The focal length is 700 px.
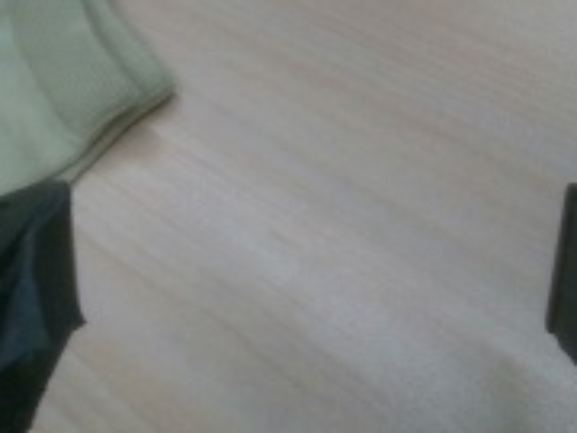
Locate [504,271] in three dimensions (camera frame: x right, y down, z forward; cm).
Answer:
(4.1, 1.0, 13.7)

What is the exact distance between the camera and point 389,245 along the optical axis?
0.141 m

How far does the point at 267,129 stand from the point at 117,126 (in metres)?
0.036

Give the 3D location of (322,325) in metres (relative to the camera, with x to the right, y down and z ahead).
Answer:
(0.006, 0.021, 0.135)

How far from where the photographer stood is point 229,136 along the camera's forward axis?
157mm

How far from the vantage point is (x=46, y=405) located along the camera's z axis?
133 millimetres

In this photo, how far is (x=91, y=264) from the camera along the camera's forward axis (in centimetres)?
14.5

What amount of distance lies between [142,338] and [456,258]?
0.208ft

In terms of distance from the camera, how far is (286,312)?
0.137 meters

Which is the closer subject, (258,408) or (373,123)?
(258,408)

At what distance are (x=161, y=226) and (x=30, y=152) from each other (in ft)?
0.130

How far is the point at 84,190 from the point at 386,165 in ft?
0.219

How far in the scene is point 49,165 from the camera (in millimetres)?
158

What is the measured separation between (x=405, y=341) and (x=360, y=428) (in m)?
0.018

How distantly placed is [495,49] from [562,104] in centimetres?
2.0

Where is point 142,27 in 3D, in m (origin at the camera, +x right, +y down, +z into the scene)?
(-0.038, -0.049, 0.175)

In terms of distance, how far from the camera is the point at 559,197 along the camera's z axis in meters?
0.143

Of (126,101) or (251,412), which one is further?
(126,101)

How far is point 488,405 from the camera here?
0.126 m

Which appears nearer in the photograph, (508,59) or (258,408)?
(258,408)

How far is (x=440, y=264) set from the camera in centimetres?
13.8
